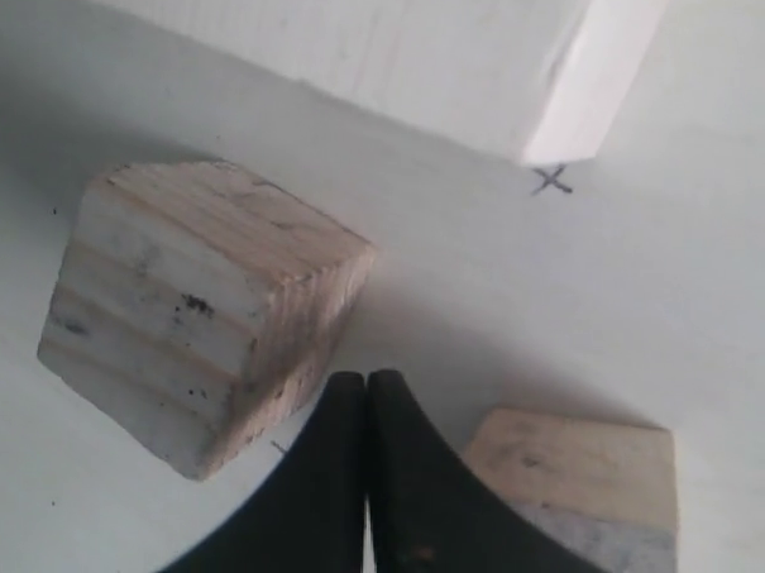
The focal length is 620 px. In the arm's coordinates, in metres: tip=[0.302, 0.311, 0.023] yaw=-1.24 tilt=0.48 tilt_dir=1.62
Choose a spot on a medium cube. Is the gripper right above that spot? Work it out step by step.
Medium cube: at (197, 309)
Going straight down, the gripper lands at: (435, 348)
Offset right in the picture: about -0.034 m
Offset up in the picture: about 0.019 m
Picture right, in the arm's axes = (cos(yaw), sin(yaw)) = (cos(-1.24), sin(-1.24)) = (0.325, -0.946)
Picture up, in the arm's axes = (-sin(yaw), cos(yaw)) = (0.946, 0.325)
Move = offset right * picture right + offset up * picture up = -0.034 * (0.325, -0.946) + 0.019 * (0.946, 0.325) = (0.007, 0.038) m
Goal = tip + move = (0.302, 0.311) + (0.007, 0.038) = (0.309, 0.349) m
Length of the move = sqrt(0.007^2 + 0.038^2) = 0.039 m
Lined up (within 0.02 m)? 0.039 >= 0.02, so no
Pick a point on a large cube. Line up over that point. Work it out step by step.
Large cube: at (373, 41)
Going straight down, the gripper lands at: (435, 348)
Offset right in the picture: about 0.015 m (as if seen from straight overhead; perspective puts the point's pixel left of the landing spot)
Offset up in the picture: about 0.067 m
Picture right, in the arm's axes = (cos(yaw), sin(yaw)) = (cos(-1.24), sin(-1.24)) = (0.325, -0.946)
Picture up, in the arm's axes = (-sin(yaw), cos(yaw)) = (0.946, 0.325)
Move = offset right * picture right + offset up * picture up = 0.015 * (0.325, -0.946) + 0.067 * (0.946, 0.325) = (0.068, 0.008) m
Goal = tip + move = (0.302, 0.311) + (0.068, 0.008) = (0.370, 0.319) m
Length of the move = sqrt(0.068^2 + 0.008^2) = 0.068 m
Lined up already (within 0.02 m)? 0.068 >= 0.02, so no
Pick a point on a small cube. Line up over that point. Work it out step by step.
Small cube: at (583, 485)
Going straight down, the gripper lands at: (435, 348)
Offset right in the picture: about 0.039 m
Offset up in the picture: about -0.008 m
Picture right, in the arm's axes = (cos(yaw), sin(yaw)) = (cos(-1.24), sin(-1.24)) = (0.325, -0.946)
Picture up, in the arm's axes = (-sin(yaw), cos(yaw)) = (0.946, 0.325)
Move = offset right * picture right + offset up * picture up = 0.039 * (0.325, -0.946) + (-0.008) * (0.946, 0.325) = (0.005, -0.039) m
Goal = tip + move = (0.302, 0.311) + (0.005, -0.039) = (0.307, 0.272) m
Length of the move = sqrt(0.005^2 + (-0.039)^2) = 0.039 m
Lined up already (within 0.02 m)? 0.039 >= 0.02, so no
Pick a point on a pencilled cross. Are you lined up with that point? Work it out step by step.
Pencilled cross: at (551, 181)
Going straight down, the gripper lands at: (435, 348)
Offset right in the picture: about 0.024 m
Offset up in the picture: about 0.043 m
Picture right, in the arm's axes = (cos(yaw), sin(yaw)) = (cos(-1.24), sin(-1.24)) = (0.325, -0.946)
Picture up, in the arm's axes = (-sin(yaw), cos(yaw)) = (0.946, 0.325)
Move = offset right * picture right + offset up * picture up = 0.024 * (0.325, -0.946) + 0.043 * (0.946, 0.325) = (0.048, -0.009) m
Goal = tip + move = (0.302, 0.311) + (0.048, -0.009) = (0.350, 0.302) m
Length of the move = sqrt(0.048^2 + (-0.009)^2) = 0.049 m
Lined up (within 0.02 m)? 0.049 >= 0.02, so no
